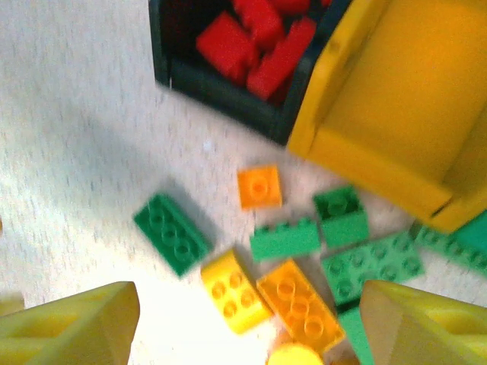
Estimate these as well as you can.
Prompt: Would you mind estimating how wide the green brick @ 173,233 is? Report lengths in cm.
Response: ~3.5 cm

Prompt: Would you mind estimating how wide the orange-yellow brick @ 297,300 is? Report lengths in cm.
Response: ~3.2 cm

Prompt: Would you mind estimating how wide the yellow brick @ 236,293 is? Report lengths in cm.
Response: ~3.5 cm

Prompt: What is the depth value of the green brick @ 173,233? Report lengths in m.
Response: ~0.238 m

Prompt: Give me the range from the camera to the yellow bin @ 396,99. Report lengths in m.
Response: ~0.229 m

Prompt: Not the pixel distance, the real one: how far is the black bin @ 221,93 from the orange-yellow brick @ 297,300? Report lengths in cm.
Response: ~16.0 cm

